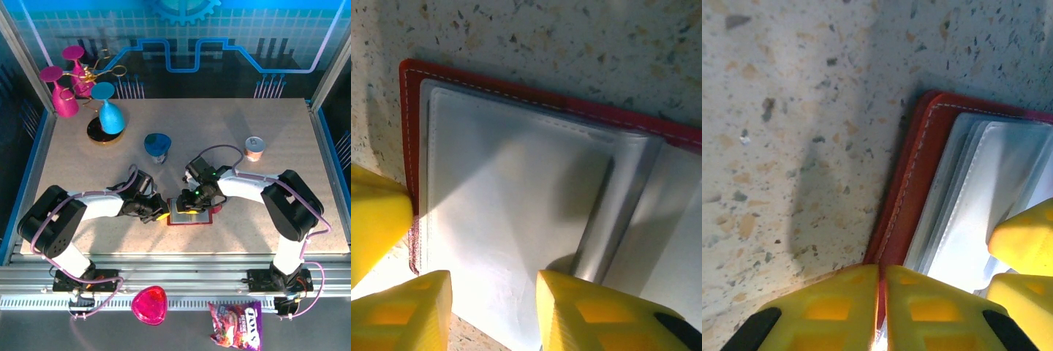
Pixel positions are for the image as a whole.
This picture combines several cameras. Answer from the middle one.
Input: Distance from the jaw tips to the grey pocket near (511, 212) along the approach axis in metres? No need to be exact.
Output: 0.01m
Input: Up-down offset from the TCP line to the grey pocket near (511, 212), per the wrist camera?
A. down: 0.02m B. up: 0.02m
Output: B
